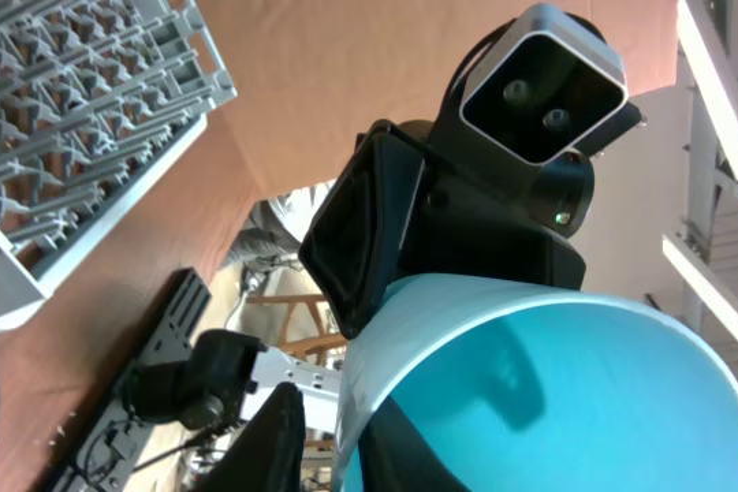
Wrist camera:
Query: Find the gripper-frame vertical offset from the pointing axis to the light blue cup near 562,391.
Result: Down 23 mm.
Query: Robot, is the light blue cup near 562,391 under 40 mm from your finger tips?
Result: No.
